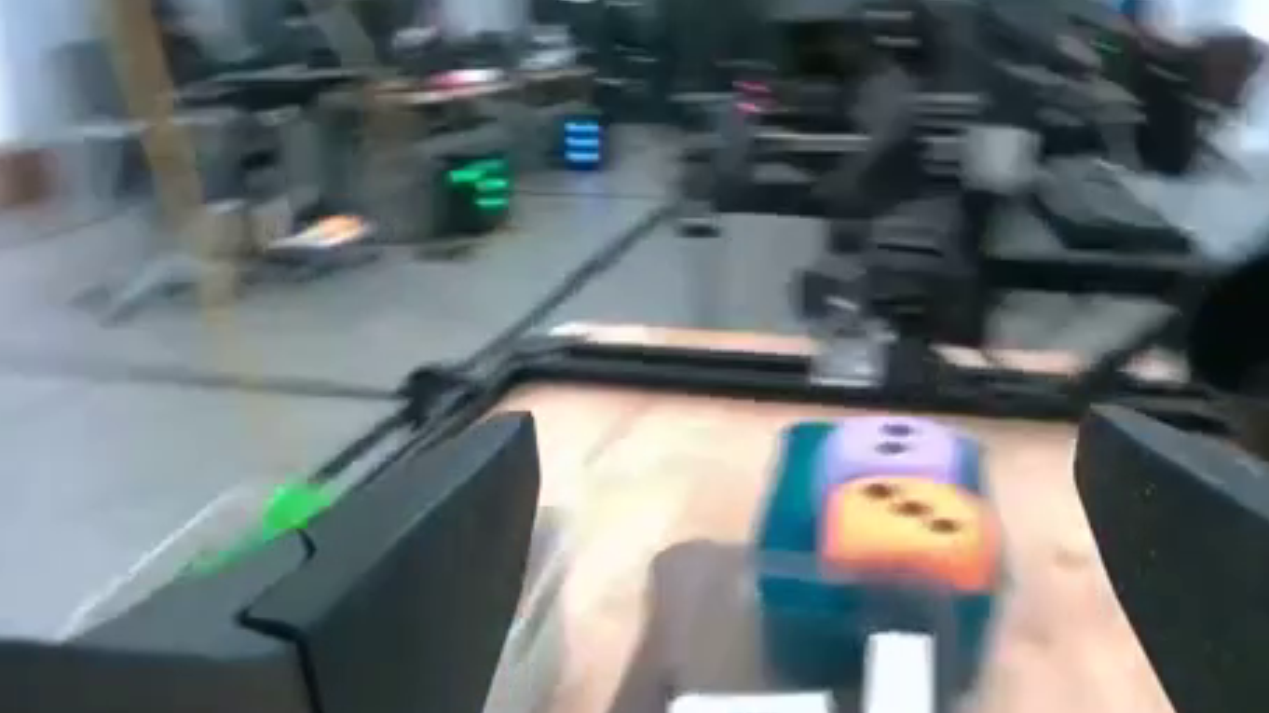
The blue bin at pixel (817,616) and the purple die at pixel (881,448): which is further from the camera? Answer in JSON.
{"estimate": "purple die"}

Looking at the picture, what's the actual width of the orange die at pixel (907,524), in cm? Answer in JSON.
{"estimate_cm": 8.5}

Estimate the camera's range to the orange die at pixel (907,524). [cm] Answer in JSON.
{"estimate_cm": 45.4}

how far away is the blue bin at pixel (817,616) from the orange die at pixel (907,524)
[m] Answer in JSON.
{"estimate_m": 0.064}

